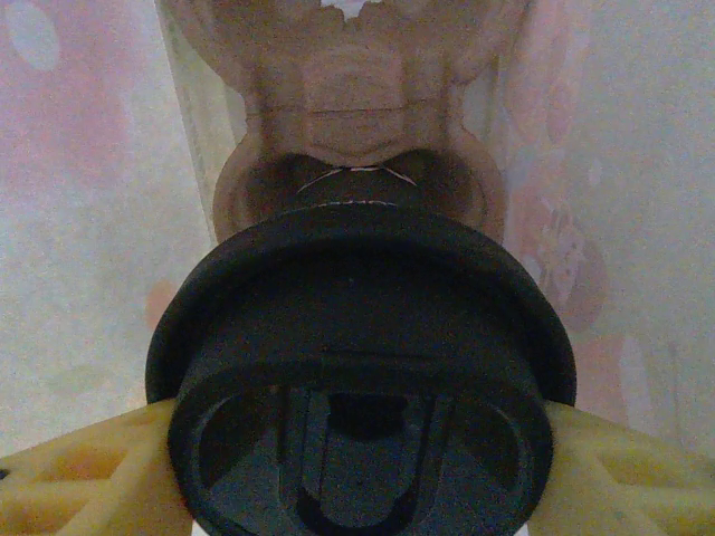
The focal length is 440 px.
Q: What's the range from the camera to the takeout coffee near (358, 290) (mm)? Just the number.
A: 70
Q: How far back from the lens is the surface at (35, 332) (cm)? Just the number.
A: 19.6
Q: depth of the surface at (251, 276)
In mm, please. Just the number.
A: 77
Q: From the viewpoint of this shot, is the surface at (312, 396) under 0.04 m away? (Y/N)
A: N.
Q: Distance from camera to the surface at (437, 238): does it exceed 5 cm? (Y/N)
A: Y.
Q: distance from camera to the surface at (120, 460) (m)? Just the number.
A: 0.069
